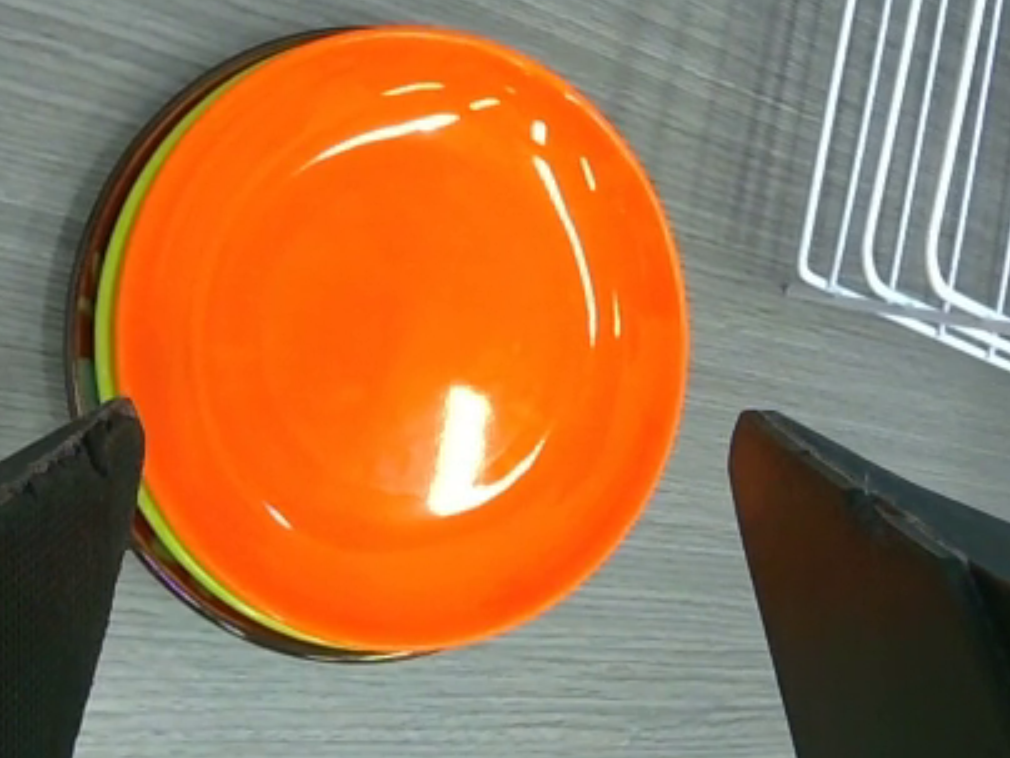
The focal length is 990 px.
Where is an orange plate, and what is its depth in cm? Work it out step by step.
Location: (401, 306)
Endpoints: (317, 43), (489, 634)
Size in pixels = √((489 - 317)² + (634 - 43)²) = 616 px
Real size ≈ 15.0 cm
Depth = focal length × real size / size in pixels = 990 × 15.0 / 616 = 24.1 cm
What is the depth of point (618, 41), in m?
0.307
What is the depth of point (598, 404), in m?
0.274
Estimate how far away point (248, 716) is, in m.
0.244
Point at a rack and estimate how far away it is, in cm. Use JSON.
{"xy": [996, 251], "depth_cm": 39.5}
